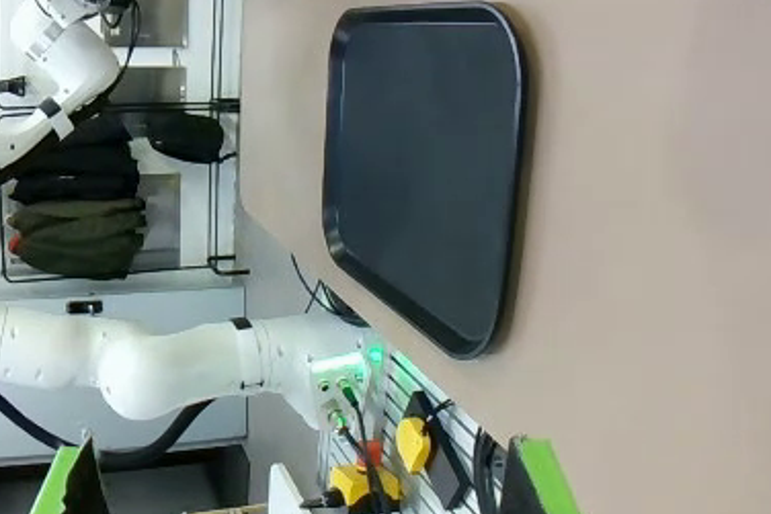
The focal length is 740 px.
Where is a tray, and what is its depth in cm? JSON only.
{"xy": [429, 78], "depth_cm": 58.4}
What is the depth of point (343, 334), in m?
1.07
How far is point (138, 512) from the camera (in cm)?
521.5
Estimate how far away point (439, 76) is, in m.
0.57
